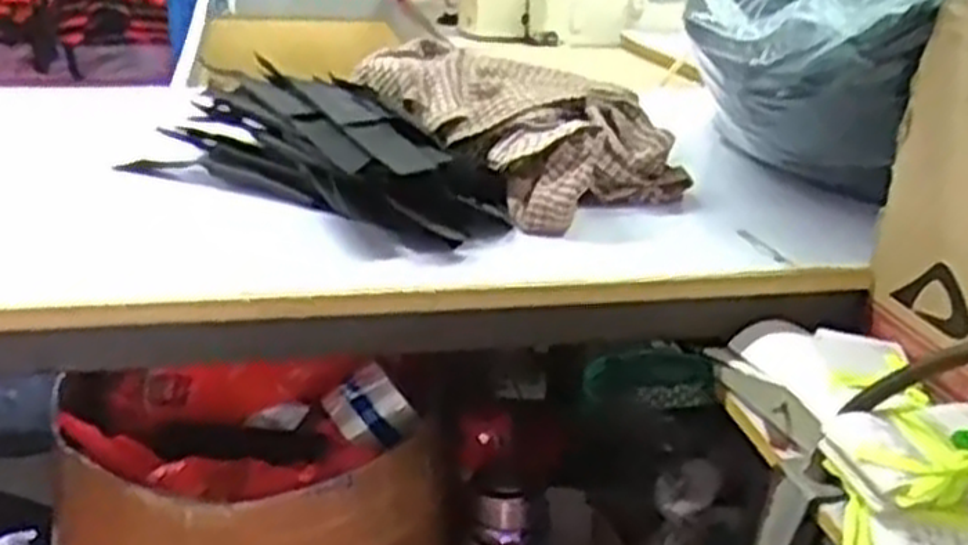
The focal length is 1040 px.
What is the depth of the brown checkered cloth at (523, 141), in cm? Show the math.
Endpoints: (351, 76), (690, 186)
Actual size: about 33.4 cm
Size in pixels = sqrt((690 - 351)^2 + (186 - 76)^2) = 356 px
Depth = focal length * actual size / size in pixels = 1040 * 33.4 / 356 = 97.6 cm
